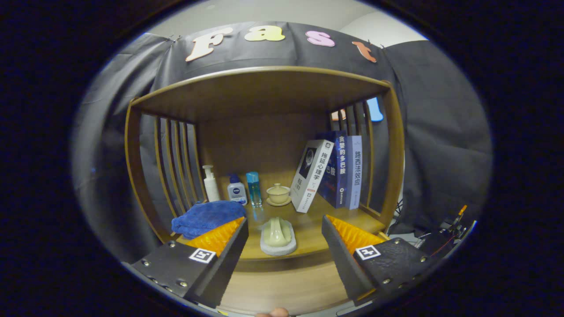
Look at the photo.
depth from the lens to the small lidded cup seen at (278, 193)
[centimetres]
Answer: 45.4 centimetres
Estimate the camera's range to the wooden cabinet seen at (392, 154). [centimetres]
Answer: 24.8 centimetres
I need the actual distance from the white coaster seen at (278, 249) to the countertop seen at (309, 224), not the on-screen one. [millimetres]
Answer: 139 millimetres
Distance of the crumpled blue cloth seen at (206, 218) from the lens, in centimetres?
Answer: 28.8 centimetres
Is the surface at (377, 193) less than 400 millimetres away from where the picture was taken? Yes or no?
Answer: no
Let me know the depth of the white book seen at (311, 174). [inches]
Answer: 15.6 inches
